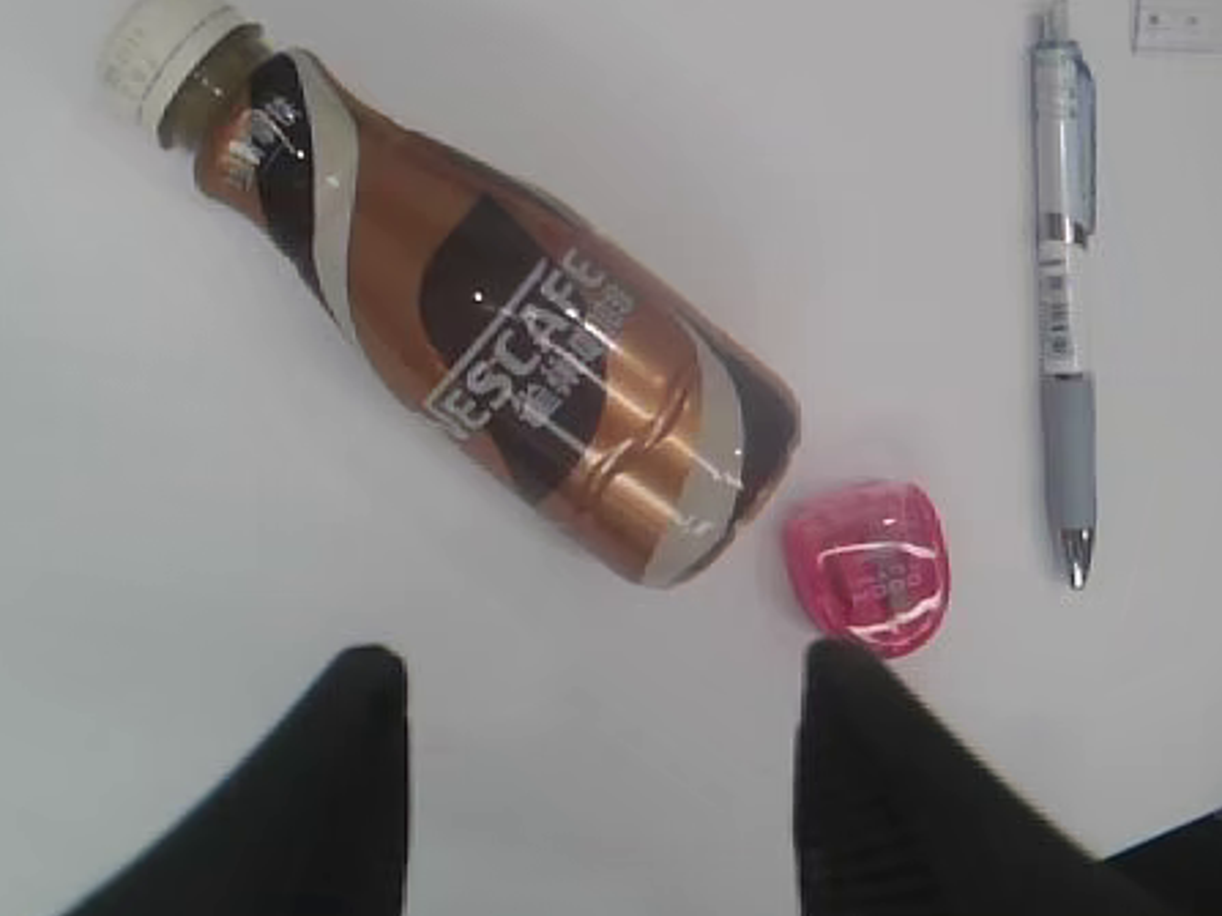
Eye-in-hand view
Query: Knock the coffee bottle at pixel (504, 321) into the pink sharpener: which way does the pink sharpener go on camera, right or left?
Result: right
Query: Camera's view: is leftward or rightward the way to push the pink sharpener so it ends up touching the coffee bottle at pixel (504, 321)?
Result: leftward
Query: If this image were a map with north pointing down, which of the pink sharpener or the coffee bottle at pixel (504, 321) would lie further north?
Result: the pink sharpener
